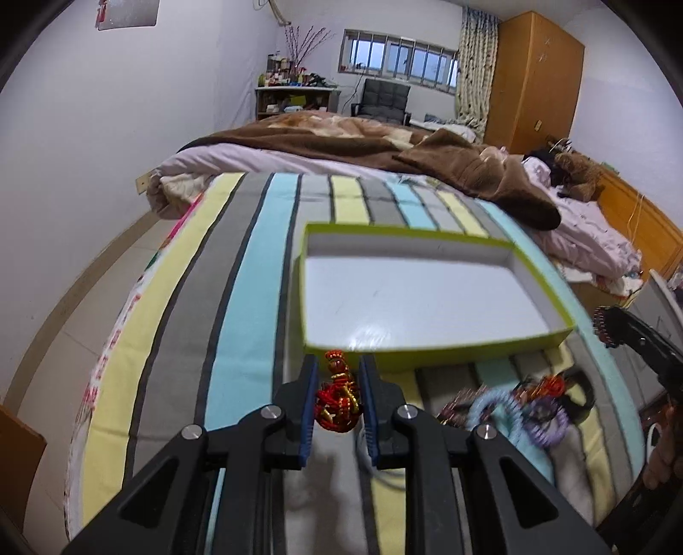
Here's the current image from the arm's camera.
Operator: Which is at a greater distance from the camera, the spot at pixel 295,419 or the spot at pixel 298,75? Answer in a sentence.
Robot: The spot at pixel 298,75 is more distant.
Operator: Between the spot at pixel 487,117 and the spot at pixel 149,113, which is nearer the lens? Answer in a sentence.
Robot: The closer one is the spot at pixel 149,113.
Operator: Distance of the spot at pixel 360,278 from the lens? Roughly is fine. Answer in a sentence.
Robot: The camera is 25 centimeters from the spot at pixel 360,278.
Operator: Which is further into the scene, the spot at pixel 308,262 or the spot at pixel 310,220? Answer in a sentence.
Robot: It would be the spot at pixel 310,220.
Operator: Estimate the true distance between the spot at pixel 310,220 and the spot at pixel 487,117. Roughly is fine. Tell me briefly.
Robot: Close to 262 centimeters.
